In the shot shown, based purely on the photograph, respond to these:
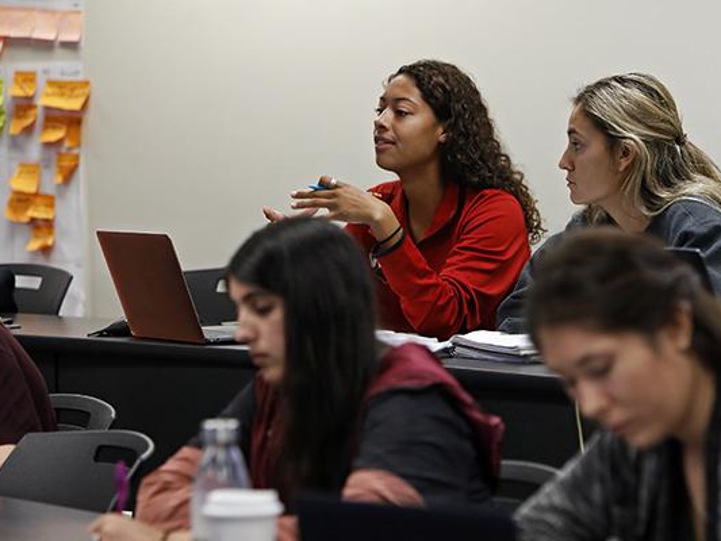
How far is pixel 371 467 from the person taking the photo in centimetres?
302

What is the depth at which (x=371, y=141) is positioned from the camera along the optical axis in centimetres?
800

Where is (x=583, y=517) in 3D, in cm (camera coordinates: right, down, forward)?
(26, 29, 280)

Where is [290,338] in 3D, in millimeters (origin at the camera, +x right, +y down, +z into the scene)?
(-91, 89, 3133)

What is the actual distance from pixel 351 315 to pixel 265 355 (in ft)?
0.42

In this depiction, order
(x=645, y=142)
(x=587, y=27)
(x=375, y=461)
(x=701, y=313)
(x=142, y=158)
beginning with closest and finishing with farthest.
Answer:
(x=701, y=313), (x=375, y=461), (x=645, y=142), (x=587, y=27), (x=142, y=158)

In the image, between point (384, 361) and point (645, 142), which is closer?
point (384, 361)

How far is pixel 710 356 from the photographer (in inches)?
100

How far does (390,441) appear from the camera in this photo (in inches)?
120

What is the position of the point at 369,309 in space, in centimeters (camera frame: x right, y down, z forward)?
(1, 5, 318)

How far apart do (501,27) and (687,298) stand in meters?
5.02

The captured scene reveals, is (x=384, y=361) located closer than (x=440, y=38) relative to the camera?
Yes

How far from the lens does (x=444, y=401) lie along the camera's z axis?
3166 mm

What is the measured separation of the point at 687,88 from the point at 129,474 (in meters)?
3.67

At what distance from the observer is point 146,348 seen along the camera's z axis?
5999 mm

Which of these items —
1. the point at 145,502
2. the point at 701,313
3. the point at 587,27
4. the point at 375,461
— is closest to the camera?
the point at 701,313

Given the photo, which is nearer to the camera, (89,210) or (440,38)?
(440,38)

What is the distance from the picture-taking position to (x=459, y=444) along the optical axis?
3128 mm

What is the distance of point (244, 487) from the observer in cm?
272

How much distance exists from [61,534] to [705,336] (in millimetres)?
1128

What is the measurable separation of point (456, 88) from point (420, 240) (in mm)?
441

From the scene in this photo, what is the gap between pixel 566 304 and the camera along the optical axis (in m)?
2.45

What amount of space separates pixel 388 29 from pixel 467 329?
2.05 metres
